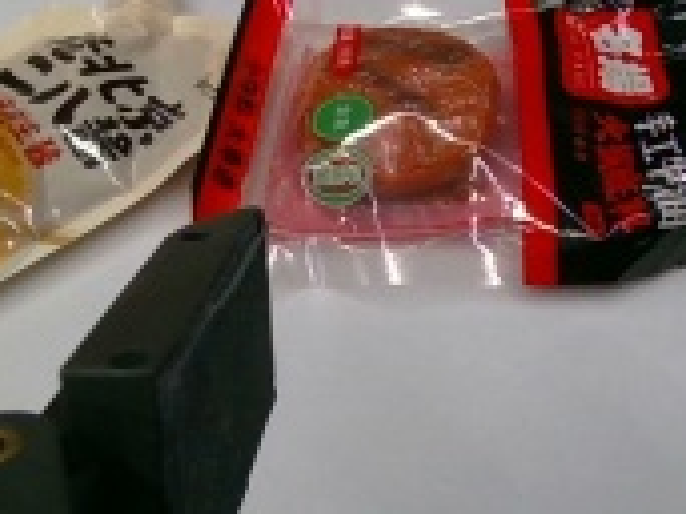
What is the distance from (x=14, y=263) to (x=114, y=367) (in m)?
0.173

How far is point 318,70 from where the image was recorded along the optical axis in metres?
0.251

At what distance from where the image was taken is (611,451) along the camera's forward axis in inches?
7.57

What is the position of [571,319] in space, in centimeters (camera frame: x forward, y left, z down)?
(21.5, -5.8, 1.6)

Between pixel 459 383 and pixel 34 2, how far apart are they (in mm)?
213

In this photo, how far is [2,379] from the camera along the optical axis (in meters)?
0.218

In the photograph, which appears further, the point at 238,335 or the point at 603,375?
the point at 603,375

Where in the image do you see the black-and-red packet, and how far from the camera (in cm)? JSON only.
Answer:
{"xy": [491, 126], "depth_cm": 23.1}

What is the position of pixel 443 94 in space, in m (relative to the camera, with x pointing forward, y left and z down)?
(0.238, -0.028, -0.045)

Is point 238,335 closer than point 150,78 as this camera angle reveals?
Yes

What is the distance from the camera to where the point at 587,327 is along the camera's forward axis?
0.213 metres

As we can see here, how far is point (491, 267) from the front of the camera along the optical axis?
221mm

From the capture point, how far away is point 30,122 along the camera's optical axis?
0.252 meters

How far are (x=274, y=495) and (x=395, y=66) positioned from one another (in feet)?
0.399

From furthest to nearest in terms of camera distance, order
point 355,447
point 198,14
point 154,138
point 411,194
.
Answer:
point 198,14 → point 154,138 → point 411,194 → point 355,447

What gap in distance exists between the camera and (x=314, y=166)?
22.9cm

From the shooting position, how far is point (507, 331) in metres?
0.214

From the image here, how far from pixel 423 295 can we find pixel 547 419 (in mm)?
46
